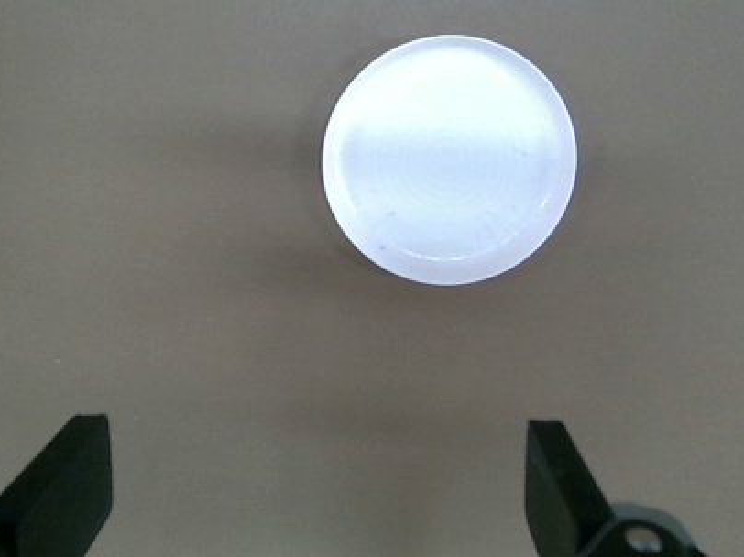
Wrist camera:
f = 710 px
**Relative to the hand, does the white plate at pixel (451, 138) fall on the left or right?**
right

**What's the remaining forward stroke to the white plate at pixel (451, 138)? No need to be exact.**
around 37 centimeters

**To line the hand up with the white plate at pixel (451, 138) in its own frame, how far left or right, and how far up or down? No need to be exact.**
right: 7 centimeters, then up: 5 centimeters

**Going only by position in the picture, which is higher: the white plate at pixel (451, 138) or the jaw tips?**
the white plate at pixel (451, 138)

